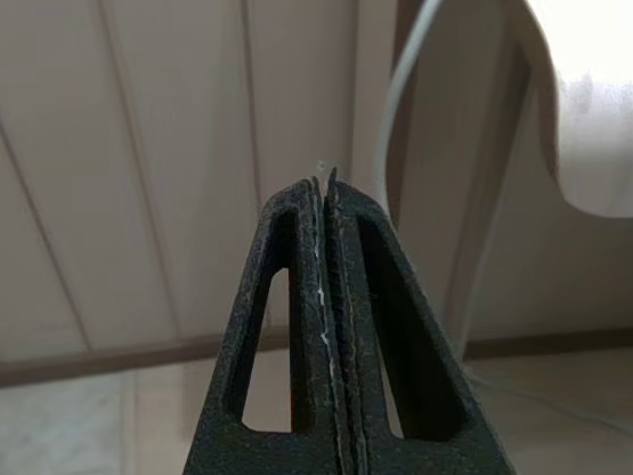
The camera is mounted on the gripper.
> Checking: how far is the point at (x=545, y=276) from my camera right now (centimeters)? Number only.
93.1
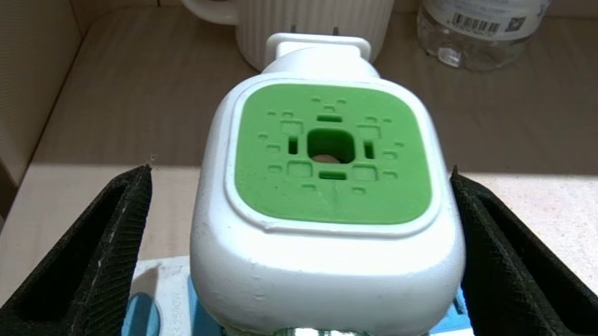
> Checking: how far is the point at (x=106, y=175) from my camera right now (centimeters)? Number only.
21.5
